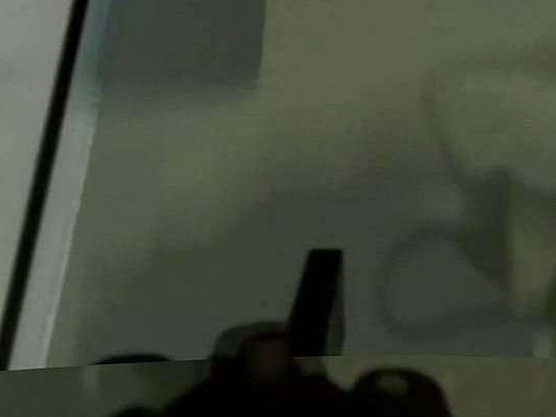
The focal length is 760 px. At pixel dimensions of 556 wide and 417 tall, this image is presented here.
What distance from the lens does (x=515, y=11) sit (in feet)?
0.952

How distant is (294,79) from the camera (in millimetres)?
423

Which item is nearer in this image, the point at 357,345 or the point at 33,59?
the point at 357,345

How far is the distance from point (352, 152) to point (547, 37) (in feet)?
0.391

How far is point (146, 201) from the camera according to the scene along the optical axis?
1.855ft

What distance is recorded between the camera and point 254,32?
18.63 inches

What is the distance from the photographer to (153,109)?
58.8cm

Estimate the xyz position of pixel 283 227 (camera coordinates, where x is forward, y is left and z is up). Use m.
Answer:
(0.406, -0.004, -0.010)

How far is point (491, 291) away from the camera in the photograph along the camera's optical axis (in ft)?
0.902

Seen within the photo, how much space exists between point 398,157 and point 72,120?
445 millimetres

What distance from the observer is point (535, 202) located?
0.264 m

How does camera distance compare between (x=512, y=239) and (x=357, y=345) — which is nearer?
(x=512, y=239)

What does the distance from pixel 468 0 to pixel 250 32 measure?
19.1 centimetres

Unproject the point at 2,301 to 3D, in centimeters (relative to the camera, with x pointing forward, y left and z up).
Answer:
(71.7, 23.9, -8.2)

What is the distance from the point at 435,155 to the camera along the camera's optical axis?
0.315 m

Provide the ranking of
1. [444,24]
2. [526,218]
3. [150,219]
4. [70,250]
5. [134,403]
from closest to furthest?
[134,403], [526,218], [444,24], [150,219], [70,250]

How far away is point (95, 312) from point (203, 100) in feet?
0.635

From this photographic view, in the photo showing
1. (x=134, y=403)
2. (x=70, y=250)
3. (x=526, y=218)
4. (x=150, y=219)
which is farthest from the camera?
(x=70, y=250)

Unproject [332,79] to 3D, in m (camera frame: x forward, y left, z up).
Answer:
(0.391, -0.029, 0.067)

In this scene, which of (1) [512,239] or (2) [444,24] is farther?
(2) [444,24]

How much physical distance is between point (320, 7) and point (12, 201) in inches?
16.46

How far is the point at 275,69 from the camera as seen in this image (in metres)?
0.443

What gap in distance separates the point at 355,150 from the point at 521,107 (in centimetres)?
10.3
